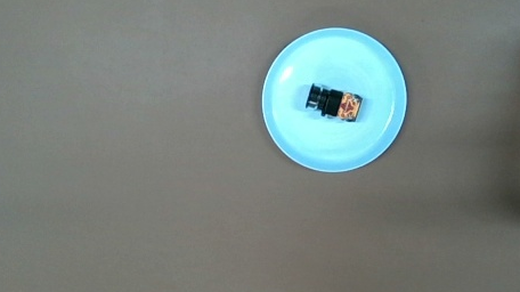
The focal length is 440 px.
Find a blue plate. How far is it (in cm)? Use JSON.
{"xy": [342, 59], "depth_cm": 57.5}
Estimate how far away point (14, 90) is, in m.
0.642
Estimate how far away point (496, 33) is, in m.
0.555
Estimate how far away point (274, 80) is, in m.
0.585
